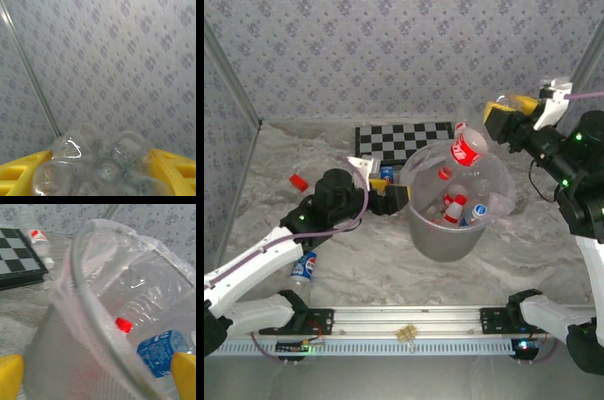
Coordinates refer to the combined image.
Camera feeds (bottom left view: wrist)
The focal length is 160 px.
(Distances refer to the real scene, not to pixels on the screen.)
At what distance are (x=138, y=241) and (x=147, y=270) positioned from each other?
0.183ft

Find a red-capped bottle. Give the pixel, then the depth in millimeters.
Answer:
[124, 325], 272 millimeters

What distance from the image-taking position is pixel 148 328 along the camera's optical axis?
11.67 inches

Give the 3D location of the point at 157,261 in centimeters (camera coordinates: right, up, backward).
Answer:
(10.2, 6.9, -27.6)

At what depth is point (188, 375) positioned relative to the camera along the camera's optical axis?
0.255 feet

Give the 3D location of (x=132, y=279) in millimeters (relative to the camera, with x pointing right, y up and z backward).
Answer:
(58, 38, -273)

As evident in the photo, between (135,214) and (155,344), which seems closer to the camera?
(155,344)

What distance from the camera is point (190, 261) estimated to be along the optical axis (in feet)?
1.989

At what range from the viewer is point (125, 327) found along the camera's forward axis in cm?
27.1

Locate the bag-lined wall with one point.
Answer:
[63, 367]

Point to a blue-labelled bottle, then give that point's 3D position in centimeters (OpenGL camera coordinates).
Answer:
(164, 353), at (10.0, -7.8, -24.5)

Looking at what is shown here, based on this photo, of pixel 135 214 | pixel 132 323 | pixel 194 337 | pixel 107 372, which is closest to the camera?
pixel 107 372

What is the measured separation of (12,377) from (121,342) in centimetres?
6.2

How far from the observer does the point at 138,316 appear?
0.984ft

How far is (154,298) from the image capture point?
11.51 inches

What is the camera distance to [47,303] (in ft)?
1.418

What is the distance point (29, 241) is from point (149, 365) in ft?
1.499

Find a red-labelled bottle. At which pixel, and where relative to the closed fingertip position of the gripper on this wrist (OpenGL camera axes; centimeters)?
(37, 238), offset (-17.9, 22.4, -37.8)

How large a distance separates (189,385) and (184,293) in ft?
0.790

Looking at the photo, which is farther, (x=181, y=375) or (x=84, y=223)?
(x=84, y=223)

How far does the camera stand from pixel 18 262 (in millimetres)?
403
